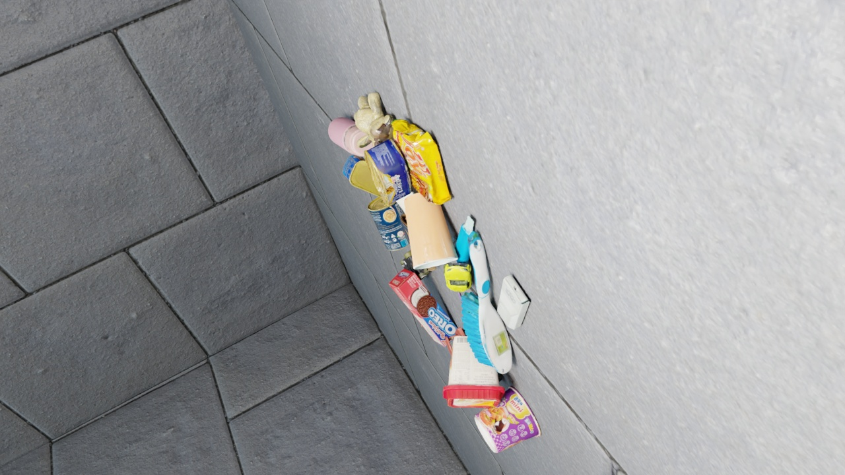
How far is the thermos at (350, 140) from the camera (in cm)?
133.0
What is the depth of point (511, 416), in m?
1.168
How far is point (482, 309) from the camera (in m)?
1.004
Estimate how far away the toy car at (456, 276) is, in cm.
107.0
